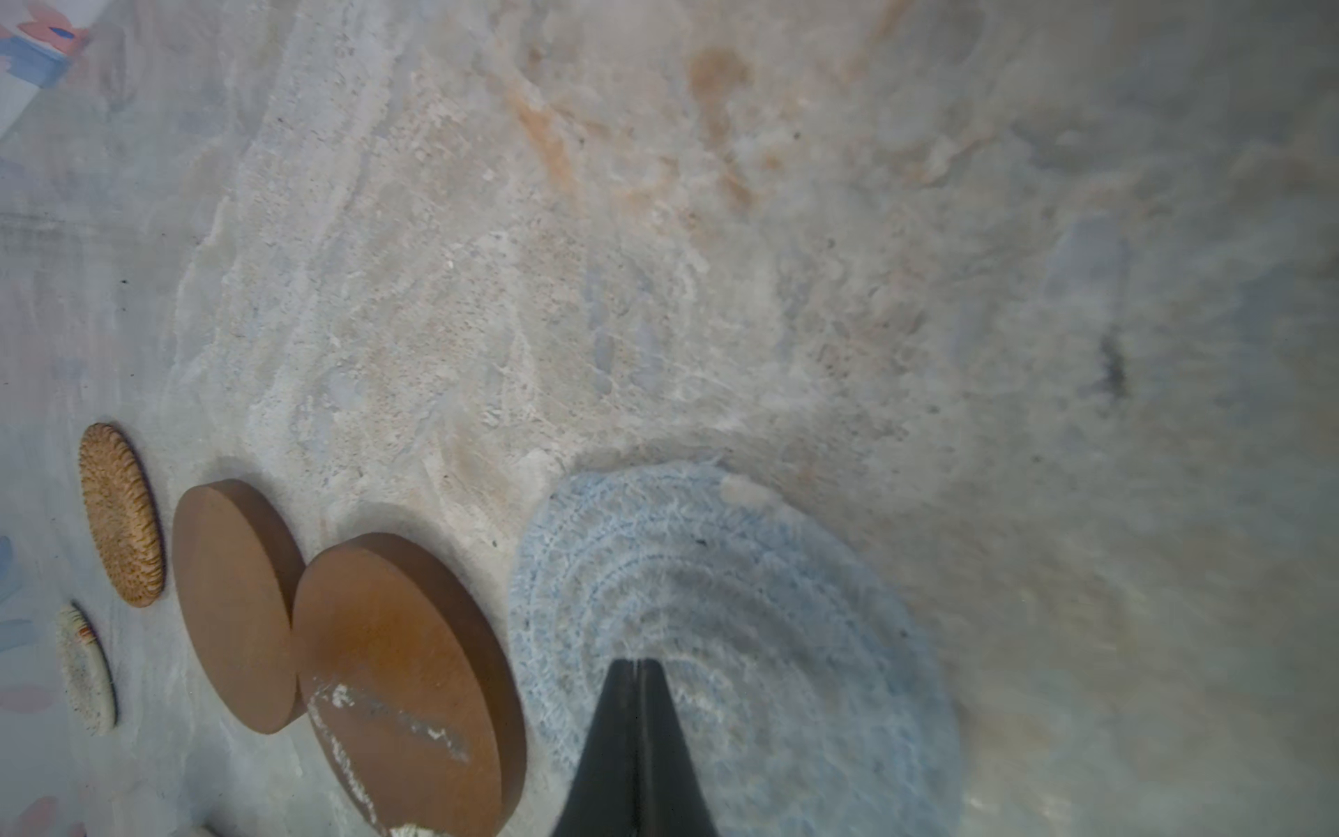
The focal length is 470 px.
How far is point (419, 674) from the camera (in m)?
0.147
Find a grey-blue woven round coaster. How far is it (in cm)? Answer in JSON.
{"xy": [671, 565], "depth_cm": 10.4}
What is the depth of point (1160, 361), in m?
0.068
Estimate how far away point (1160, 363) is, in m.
0.068
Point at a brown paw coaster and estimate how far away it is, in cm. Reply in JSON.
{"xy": [234, 550], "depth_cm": 19.8}
